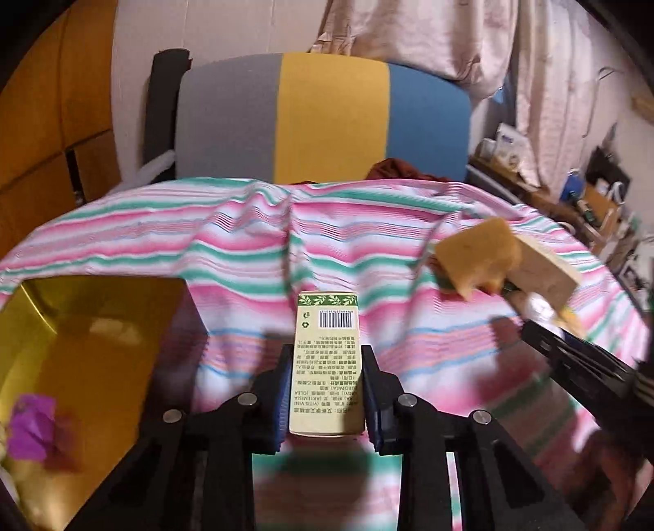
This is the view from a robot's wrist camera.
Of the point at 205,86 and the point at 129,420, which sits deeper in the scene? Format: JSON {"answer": "point at 205,86"}
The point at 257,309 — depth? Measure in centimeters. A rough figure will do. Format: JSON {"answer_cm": 18}
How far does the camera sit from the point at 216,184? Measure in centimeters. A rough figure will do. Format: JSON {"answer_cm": 35}
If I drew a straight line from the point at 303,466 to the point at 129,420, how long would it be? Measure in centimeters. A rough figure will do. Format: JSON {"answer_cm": 9}
